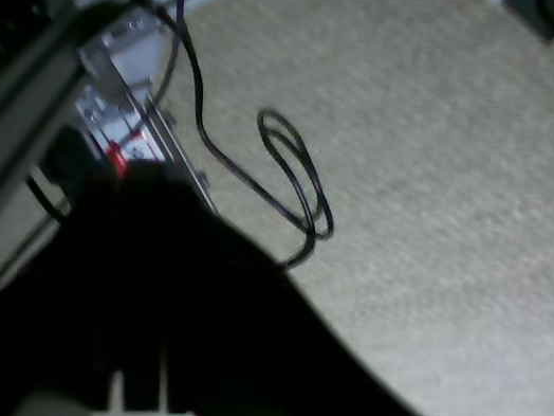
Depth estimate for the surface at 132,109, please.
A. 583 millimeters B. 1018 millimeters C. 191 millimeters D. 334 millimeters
A
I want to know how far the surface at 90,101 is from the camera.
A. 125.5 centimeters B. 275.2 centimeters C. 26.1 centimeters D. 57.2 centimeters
D
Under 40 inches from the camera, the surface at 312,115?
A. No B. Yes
B
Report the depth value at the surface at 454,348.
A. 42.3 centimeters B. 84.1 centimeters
B
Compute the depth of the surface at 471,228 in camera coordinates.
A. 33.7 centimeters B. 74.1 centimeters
B
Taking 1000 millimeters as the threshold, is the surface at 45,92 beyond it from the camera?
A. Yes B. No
B
